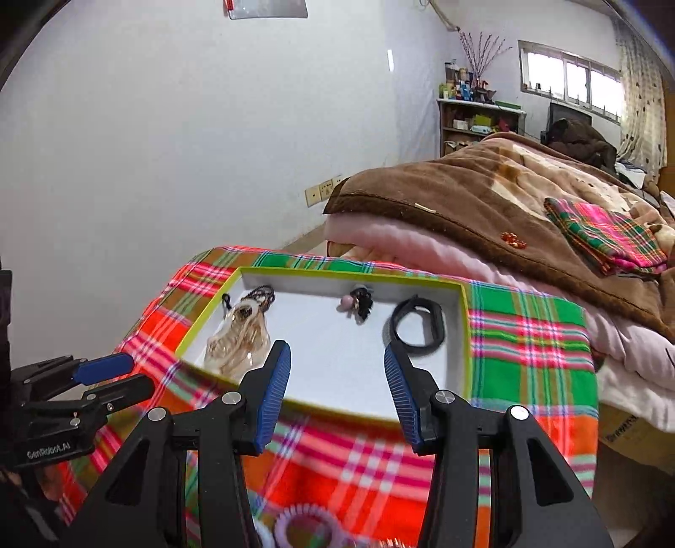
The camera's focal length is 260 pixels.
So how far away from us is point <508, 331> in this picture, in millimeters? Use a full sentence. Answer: In camera coordinates, point <508, 331> has a depth of 230 mm.
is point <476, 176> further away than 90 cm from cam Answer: No
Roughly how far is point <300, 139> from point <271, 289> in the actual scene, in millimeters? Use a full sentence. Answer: The straight-line distance between point <300, 139> and point <271, 289> is 942 mm.
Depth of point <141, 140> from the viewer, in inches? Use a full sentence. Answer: Point <141, 140> appears at a camera distance of 22.5 in.
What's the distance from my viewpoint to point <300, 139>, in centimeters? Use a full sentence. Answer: From the lens, point <300, 139> is about 101.6 cm away.
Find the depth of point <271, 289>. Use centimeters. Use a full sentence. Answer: The depth of point <271, 289> is 33.0 cm.
